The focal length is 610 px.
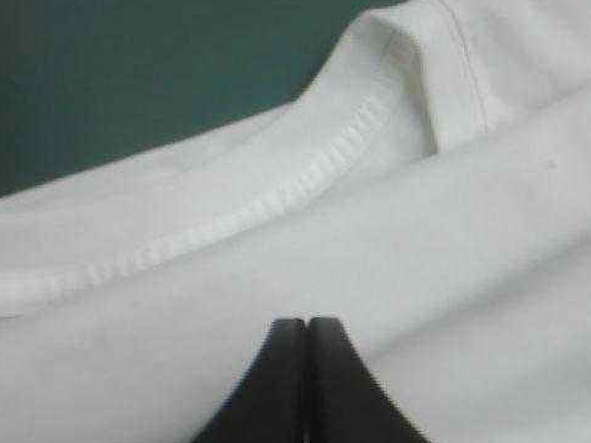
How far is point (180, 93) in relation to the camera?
0.187 metres

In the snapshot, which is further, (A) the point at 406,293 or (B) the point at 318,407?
(A) the point at 406,293

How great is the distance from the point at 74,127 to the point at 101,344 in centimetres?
6.3

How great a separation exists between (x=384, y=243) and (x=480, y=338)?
0.043 metres

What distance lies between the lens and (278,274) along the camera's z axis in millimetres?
183

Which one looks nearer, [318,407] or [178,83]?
[318,407]

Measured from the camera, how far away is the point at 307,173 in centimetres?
19.2

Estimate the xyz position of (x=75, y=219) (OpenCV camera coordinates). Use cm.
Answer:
(-6.1, -0.1, 17.3)

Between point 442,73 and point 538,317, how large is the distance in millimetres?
87

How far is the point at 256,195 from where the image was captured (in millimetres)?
186

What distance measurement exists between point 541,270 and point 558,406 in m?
0.044

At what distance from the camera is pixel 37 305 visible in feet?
0.550

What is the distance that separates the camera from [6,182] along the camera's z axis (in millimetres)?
172

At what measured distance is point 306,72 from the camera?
0.199 metres

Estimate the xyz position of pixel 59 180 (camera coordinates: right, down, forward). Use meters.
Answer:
(-0.067, -0.012, 0.175)

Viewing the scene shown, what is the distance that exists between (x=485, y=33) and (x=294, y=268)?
0.110 meters

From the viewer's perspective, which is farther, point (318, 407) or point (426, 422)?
point (426, 422)

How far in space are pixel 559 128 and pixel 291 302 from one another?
4.60 inches

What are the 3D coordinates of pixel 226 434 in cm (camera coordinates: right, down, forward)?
(-0.9, 2.7, 7.8)

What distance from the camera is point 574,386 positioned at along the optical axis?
0.201 meters

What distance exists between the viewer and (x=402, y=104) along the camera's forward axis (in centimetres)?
20.4
